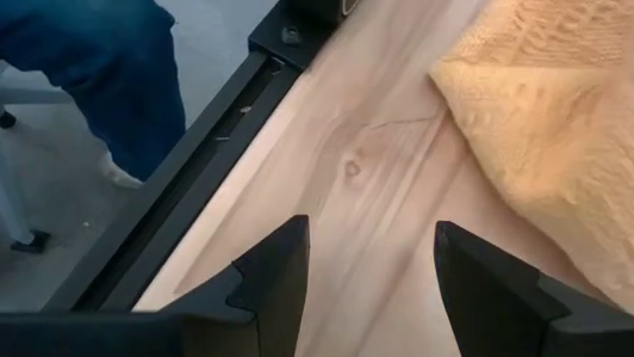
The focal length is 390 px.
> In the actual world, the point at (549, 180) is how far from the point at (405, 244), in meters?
0.048 m.
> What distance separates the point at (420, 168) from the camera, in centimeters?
13.0 cm.
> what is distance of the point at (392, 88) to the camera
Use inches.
5.5 in.
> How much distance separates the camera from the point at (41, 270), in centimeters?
85.5 cm.
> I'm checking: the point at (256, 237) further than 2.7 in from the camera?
Yes.
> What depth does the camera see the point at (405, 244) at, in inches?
4.8 in.
